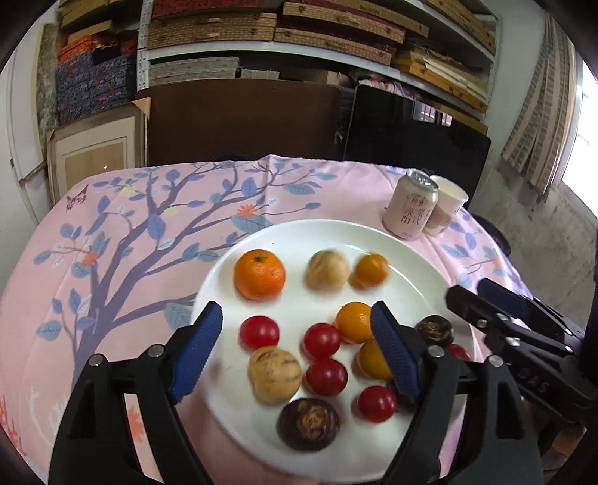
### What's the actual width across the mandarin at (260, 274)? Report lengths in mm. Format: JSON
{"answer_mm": 45}

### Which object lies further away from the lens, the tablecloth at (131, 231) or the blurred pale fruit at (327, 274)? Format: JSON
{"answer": "tablecloth"}

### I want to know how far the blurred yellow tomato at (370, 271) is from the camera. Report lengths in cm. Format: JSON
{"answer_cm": 21.6}

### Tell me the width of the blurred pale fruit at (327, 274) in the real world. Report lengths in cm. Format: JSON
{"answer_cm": 4.2}

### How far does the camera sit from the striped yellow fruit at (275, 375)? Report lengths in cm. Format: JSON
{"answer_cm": 12.8}

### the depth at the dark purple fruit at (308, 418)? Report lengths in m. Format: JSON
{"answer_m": 0.116}

